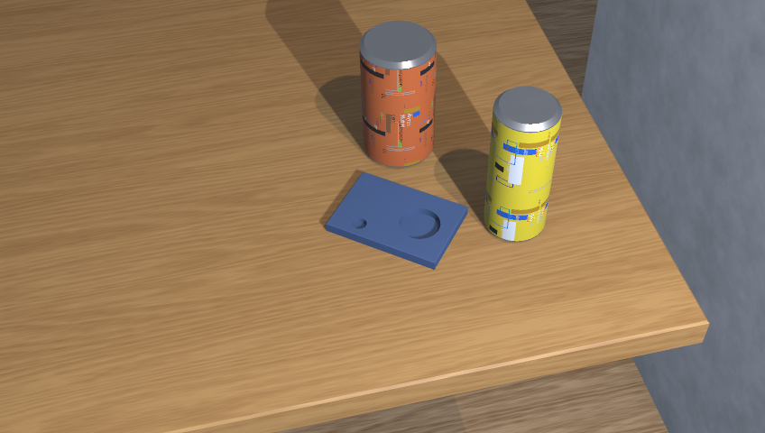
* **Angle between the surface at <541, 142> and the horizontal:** 90 deg
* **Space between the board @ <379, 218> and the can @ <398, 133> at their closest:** 0.020 m
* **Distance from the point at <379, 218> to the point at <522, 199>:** 0.128 m
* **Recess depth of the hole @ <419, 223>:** 0.007 m
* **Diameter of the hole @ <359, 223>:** 0.012 m
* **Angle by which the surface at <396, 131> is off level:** 90 deg
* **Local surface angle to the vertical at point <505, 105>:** 90 deg
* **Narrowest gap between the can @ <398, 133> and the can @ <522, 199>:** 0.080 m
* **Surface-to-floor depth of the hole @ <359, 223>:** 0.005 m
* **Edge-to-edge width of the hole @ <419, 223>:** 0.035 m
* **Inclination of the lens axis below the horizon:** 47 deg
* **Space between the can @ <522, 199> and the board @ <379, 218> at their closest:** 0.015 m
